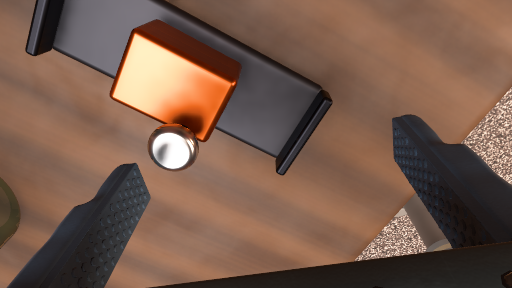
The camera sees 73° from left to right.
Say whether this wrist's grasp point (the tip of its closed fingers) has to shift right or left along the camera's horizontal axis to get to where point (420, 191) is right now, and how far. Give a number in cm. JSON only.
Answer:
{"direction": "right", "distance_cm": 5.4}

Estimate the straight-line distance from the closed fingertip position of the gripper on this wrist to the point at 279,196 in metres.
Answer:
0.086

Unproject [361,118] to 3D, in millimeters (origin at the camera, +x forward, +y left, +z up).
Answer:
(206, -63, 15)

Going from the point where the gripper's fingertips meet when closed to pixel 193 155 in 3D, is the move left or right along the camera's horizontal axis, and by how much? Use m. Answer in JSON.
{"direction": "left", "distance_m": 0.030}

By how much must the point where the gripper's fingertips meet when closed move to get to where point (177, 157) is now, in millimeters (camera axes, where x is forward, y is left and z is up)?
(-4, 37, 1)

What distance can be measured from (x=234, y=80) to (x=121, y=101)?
5.3cm

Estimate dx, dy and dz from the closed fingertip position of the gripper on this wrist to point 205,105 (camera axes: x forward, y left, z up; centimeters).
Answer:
(0.5, 2.6, 2.5)

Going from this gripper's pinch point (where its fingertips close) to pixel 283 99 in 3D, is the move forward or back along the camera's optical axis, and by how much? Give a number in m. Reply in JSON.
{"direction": "forward", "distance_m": 0.041}

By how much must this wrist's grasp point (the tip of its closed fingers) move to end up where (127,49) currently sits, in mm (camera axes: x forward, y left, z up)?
(-5, 58, 47)

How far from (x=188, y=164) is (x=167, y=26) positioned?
7.0 cm

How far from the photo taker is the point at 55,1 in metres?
0.165

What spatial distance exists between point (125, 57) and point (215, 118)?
0.047 metres

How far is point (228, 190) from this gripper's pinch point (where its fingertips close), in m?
0.085

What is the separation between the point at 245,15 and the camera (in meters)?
0.182

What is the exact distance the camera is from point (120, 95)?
6.15 inches

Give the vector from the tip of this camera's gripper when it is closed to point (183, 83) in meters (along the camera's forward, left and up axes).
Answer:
(0.000, 0.035, 0.034)

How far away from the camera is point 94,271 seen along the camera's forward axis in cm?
11.3

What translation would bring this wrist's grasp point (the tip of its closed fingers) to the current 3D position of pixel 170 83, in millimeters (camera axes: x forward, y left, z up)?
(1, 41, 34)

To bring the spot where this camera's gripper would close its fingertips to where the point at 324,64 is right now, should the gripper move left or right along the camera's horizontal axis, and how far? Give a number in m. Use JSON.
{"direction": "right", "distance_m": 0.035}

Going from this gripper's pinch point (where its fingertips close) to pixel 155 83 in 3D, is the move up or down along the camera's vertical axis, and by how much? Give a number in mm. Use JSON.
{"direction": "up", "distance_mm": 34}
